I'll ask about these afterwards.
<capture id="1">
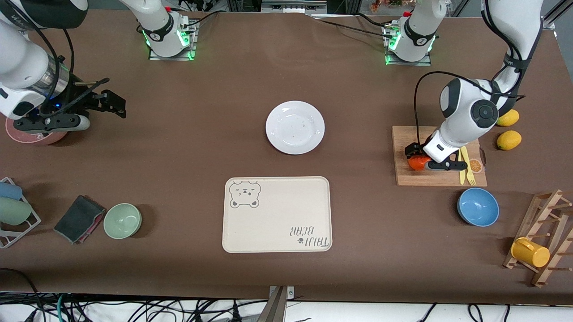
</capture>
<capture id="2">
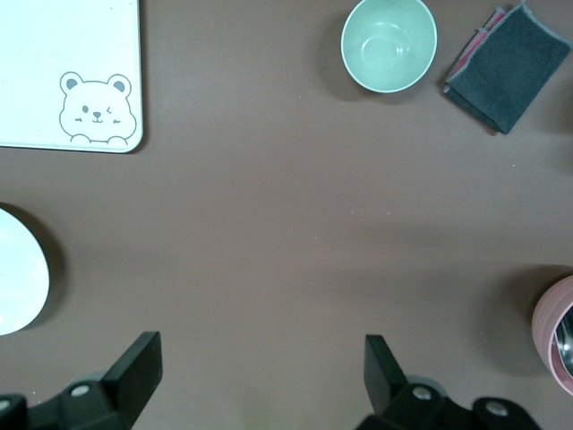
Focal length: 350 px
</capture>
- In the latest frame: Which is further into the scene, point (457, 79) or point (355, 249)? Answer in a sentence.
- Point (355, 249) is more distant.
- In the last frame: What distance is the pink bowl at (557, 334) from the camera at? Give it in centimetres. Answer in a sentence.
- Its depth is about 50.2 centimeters.
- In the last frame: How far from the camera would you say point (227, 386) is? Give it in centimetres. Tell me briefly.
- Roughly 59.7 centimeters.
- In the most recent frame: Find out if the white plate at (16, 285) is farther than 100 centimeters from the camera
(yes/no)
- No
